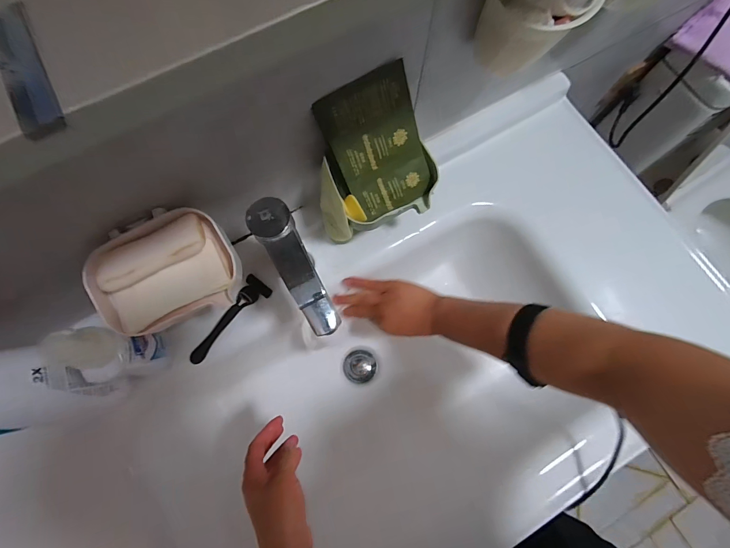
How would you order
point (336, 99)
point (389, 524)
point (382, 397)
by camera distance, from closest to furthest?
point (336, 99) → point (389, 524) → point (382, 397)

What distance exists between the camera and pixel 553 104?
1.900 feet

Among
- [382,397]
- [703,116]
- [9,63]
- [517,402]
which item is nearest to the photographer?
[9,63]

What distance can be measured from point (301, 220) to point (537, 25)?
0.332 metres

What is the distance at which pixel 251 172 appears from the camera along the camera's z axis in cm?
38.5

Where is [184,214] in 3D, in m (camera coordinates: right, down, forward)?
(-0.177, -0.059, 0.338)

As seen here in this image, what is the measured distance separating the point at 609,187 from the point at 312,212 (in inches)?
19.39

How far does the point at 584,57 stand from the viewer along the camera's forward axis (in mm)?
552

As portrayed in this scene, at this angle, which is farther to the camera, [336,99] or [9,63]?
[336,99]

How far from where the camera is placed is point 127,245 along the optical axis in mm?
325

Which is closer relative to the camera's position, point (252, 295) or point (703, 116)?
point (252, 295)

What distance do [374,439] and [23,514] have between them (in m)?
0.464

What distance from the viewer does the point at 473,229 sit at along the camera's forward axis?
572 millimetres

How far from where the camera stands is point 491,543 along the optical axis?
0.397 m

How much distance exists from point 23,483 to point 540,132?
3.112 ft

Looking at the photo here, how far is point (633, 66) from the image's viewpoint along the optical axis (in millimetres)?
715

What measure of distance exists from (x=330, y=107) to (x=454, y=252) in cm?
35.4

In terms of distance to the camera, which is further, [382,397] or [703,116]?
[703,116]

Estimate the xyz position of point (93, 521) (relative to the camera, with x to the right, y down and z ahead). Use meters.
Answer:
(-0.361, 0.330, 0.458)

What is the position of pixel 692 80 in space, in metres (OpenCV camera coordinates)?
(0.644, -0.380, 0.675)

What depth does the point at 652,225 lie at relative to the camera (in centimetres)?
53.6

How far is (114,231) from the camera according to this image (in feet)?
1.081

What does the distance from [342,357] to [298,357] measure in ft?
0.250
